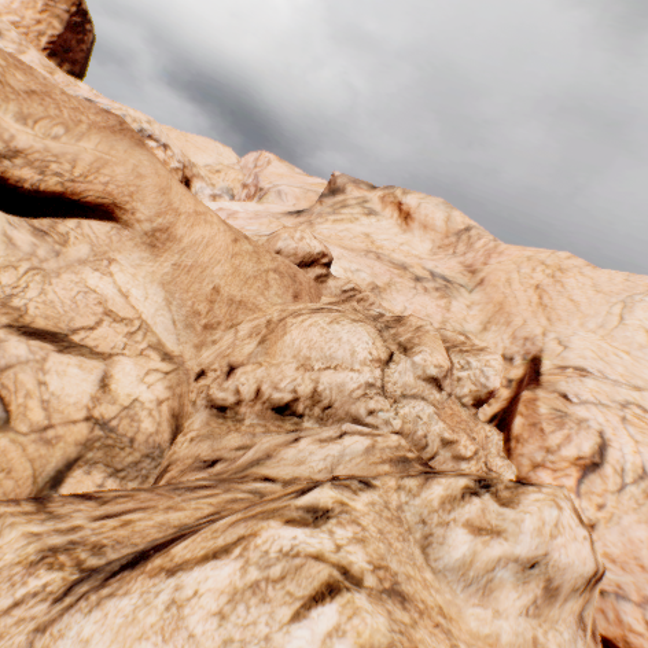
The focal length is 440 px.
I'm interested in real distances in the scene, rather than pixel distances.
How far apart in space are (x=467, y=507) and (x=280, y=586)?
7.51 ft

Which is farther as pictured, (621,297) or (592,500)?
(621,297)

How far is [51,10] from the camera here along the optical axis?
60.7 meters

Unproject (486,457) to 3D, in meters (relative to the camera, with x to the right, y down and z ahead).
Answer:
(5.03, 4.06, 13.75)

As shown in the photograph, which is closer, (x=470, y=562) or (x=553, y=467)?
(x=470, y=562)

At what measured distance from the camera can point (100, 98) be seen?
4378cm

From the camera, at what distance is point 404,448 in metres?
8.16

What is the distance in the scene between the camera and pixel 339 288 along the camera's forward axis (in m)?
18.7

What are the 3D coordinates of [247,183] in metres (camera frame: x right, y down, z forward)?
(-9.73, -18.22, 55.39)

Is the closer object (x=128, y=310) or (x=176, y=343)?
(x=128, y=310)

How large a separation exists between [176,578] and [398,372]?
832cm

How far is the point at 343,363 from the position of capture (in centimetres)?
1067

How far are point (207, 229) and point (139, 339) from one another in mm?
3802

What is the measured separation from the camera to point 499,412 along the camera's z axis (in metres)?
17.4

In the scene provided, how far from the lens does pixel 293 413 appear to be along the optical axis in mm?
10548

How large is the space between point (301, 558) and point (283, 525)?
0.41 metres

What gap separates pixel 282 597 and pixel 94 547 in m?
3.03

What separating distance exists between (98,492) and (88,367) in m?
3.81

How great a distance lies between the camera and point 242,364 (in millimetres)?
12063

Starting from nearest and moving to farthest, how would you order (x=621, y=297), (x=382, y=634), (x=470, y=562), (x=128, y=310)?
1. (x=382, y=634)
2. (x=470, y=562)
3. (x=128, y=310)
4. (x=621, y=297)

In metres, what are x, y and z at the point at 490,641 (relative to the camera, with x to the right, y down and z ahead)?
(1.50, 2.82, 4.12)

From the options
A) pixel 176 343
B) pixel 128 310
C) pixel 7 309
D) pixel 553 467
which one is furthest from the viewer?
pixel 553 467

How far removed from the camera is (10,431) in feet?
28.0
